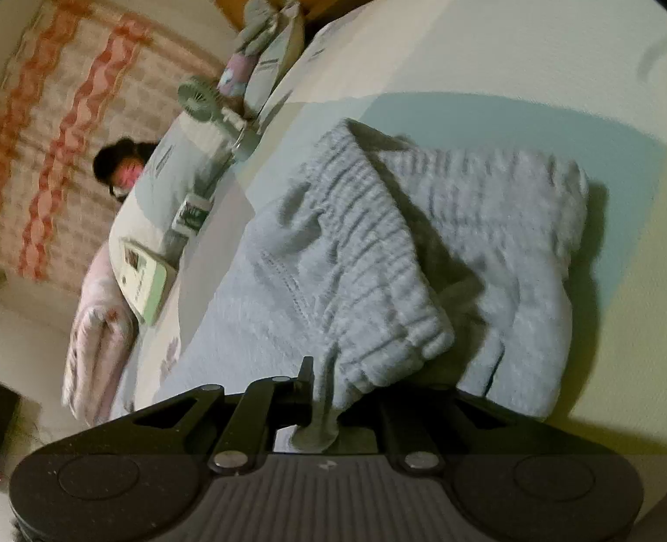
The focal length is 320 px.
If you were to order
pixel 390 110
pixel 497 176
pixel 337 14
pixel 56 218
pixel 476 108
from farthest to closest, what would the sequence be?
1. pixel 56 218
2. pixel 337 14
3. pixel 390 110
4. pixel 476 108
5. pixel 497 176

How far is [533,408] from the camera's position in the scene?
6.6 cm

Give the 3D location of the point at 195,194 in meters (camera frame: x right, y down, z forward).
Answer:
(-0.301, -0.171, 0.651)

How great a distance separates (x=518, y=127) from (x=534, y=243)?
78 millimetres

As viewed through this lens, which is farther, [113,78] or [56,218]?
[56,218]

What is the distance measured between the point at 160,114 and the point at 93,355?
180.2 centimetres

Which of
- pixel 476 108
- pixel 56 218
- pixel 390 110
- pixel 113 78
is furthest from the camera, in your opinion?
pixel 56 218

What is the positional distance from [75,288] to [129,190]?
1773mm

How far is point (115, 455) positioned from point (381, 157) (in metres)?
0.13

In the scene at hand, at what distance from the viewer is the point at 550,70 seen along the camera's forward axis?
0.11 metres

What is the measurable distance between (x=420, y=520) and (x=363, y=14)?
0.69m

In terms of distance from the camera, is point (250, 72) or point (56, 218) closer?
point (250, 72)

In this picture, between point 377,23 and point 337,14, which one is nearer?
point 377,23

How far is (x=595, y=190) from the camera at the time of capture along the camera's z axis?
0.274 feet

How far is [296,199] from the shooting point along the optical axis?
0.15 metres

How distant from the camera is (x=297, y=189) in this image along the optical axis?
0.15 meters

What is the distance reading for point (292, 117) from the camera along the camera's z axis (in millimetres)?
457

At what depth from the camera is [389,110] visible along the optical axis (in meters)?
0.22

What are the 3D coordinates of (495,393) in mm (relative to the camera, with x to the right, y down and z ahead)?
(46, 34, 78)

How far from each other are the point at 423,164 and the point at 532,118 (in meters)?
0.06

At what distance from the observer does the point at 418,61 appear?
22.4 cm

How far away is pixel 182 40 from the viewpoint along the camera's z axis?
1.72 m

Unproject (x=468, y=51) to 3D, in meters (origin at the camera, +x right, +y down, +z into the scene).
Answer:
(0.094, -0.154, 0.172)
